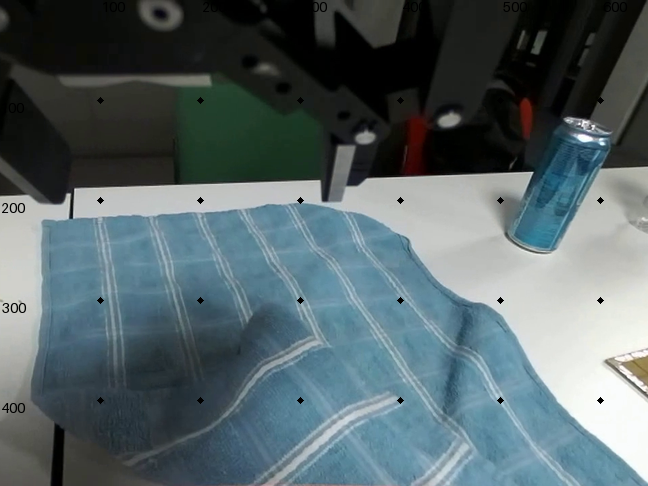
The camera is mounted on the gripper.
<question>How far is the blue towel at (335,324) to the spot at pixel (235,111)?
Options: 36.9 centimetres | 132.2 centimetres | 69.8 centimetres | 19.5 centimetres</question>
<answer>69.8 centimetres</answer>
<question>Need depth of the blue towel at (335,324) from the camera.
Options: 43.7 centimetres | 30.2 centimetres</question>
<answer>43.7 centimetres</answer>
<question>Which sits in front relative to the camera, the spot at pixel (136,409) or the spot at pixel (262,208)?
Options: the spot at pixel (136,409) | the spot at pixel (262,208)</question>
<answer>the spot at pixel (136,409)</answer>
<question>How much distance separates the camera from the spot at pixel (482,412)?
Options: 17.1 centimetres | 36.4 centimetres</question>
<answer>36.4 centimetres</answer>
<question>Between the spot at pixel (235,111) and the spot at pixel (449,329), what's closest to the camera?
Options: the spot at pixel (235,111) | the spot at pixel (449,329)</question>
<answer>the spot at pixel (449,329)</answer>
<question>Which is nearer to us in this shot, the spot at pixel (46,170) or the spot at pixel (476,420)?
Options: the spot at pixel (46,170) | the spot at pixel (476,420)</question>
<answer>the spot at pixel (46,170)</answer>
